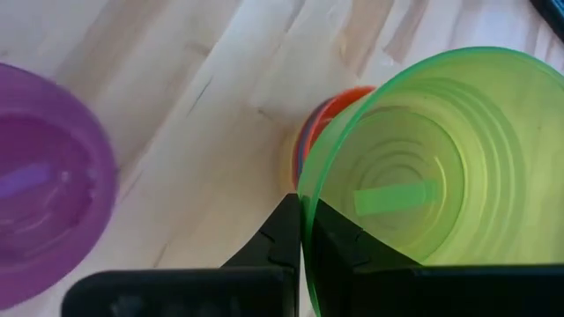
Which is nearer to us in this shot, the surface at <502, 20> or the surface at <199, 149>?
The surface at <199, 149>, by the look of it.
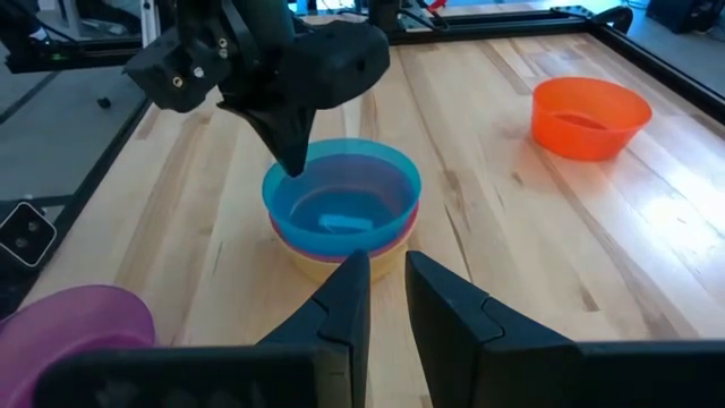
Which is nearer to us in this shot, the surface at <492, 248> or the surface at <141, 164>?
The surface at <492, 248>, by the look of it.
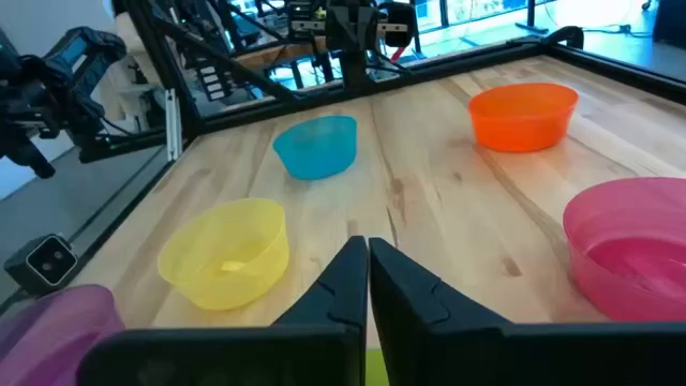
Which is nearer to us in this shot, the surface at <583, 225> or the surface at <424, 127>?
The surface at <583, 225>, by the look of it.
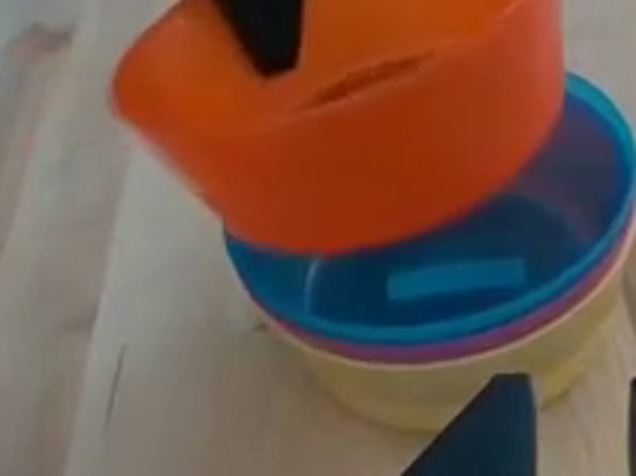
Which is nearer to us in this shot, the surface at <595, 37> or the surface at <1, 97>?
The surface at <595, 37>, by the look of it.
